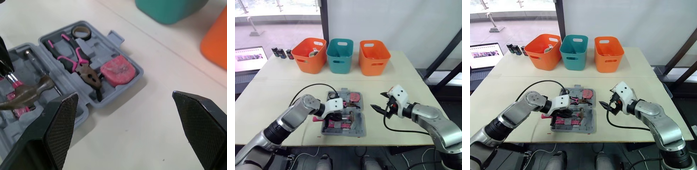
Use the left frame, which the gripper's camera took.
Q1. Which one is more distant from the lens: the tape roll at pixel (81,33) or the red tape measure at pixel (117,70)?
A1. the tape roll

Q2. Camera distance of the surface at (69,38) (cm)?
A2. 29.0 cm

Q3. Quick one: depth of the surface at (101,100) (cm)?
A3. 22.4 cm

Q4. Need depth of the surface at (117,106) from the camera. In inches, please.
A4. 9.2 in

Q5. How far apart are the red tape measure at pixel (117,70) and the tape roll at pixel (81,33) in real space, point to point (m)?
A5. 0.137 m

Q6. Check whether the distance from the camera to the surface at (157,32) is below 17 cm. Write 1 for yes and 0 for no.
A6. 0

